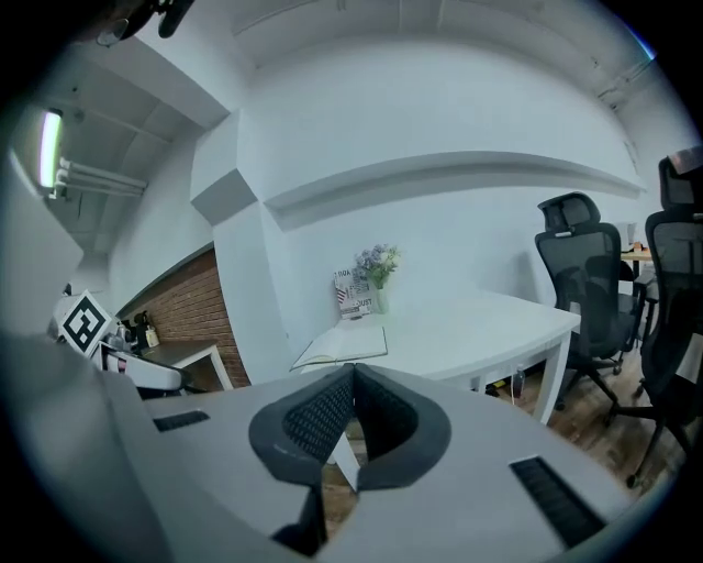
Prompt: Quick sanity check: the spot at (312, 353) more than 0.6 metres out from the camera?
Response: no

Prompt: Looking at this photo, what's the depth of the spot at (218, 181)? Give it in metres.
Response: The camera is separated from the spot at (218, 181) by 0.642 metres.

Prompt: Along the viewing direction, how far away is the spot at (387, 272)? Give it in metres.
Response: The camera is separated from the spot at (387, 272) by 0.759 metres.

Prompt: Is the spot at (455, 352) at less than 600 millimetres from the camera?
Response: yes

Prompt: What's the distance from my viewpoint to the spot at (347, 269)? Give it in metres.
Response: Looking through the camera, the spot at (347, 269) is about 0.866 metres away.

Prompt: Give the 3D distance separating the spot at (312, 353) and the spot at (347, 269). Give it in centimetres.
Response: The real-world distance between the spot at (312, 353) and the spot at (347, 269) is approximately 47.9 centimetres.

